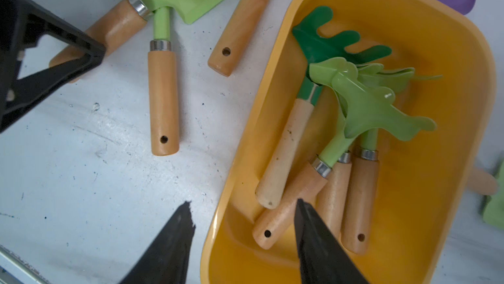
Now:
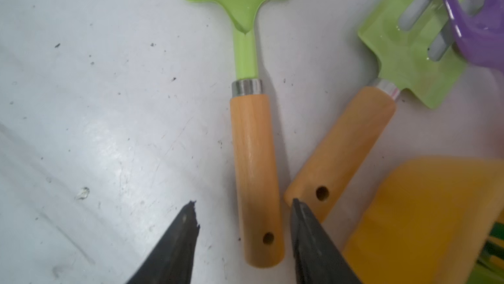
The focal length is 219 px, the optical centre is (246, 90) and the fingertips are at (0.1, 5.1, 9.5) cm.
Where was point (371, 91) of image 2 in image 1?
out of view
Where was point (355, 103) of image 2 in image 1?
out of view
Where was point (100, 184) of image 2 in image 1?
[104, 98]
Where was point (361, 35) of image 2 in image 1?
out of view
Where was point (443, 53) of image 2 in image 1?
out of view
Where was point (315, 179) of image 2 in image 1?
[221, 44]
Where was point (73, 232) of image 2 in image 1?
[99, 130]
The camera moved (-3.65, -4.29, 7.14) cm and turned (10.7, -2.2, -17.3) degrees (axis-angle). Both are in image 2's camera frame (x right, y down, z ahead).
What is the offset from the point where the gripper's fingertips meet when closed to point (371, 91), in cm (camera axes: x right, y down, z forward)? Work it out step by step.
In image 1: out of view, so can't triangulate
Depth ~ 12.8 cm
Right of the camera = (x - centre x) * depth / focal length = (371 - 246) * 12.8 / 219 = 7.3 cm
Down from the camera = (y - centre y) * depth / focal length = (91 - 90) * 12.8 / 219 = 0.1 cm
From the fingertips = (right, down, depth) - fingertips = (7.3, 0.1, 12.8) - (0.1, 5.1, 9.5) = (7.2, -5.0, 3.3) cm
Would the fingertips close on that exact spot? no
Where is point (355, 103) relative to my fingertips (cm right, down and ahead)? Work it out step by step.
In image 1: out of view, so can't triangulate
Depth ~ 12.7 cm
Right of the camera = (x - centre x) * depth / focal length = (355 - 246) * 12.7 / 219 = 6.3 cm
Down from the camera = (y - centre y) * depth / focal length = (103 - 90) * 12.7 / 219 = 0.8 cm
From the fingertips = (right, down, depth) - fingertips = (6.3, 0.8, 12.7) - (0.1, 5.1, 9.5) = (6.2, -4.3, 3.2) cm
Would the fingertips close on that exact spot? no
